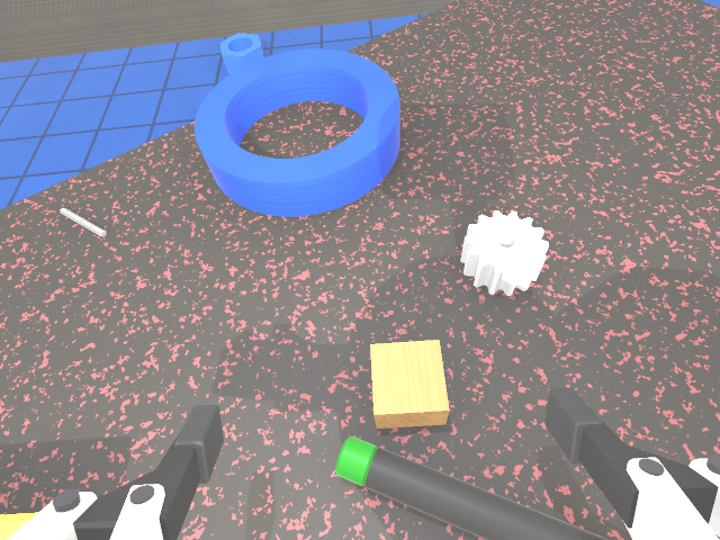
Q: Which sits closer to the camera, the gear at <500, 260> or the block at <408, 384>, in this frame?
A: The block.
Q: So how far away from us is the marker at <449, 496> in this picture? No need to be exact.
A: 14 cm.
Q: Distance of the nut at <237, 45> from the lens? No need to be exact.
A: 30 cm.
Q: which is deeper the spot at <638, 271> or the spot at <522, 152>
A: The spot at <522, 152>.
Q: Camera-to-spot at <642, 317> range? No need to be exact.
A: 18 cm.
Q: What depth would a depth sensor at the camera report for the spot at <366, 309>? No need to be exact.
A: 19 cm.
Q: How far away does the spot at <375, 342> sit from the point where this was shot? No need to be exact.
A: 19 cm.
